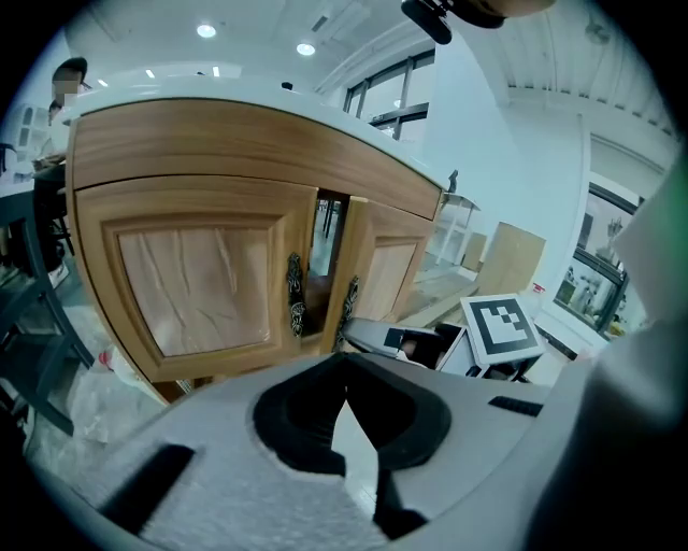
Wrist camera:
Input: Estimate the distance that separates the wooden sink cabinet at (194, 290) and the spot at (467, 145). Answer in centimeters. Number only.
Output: 296.5
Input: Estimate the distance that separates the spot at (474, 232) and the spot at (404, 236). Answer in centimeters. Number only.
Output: 216.0
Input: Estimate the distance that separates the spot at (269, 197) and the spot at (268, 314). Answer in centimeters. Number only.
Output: 14.9
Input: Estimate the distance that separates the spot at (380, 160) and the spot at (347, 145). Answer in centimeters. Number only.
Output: 5.5
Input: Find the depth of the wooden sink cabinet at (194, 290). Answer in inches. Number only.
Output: 5.6
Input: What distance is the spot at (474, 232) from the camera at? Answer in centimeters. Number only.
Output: 171.5
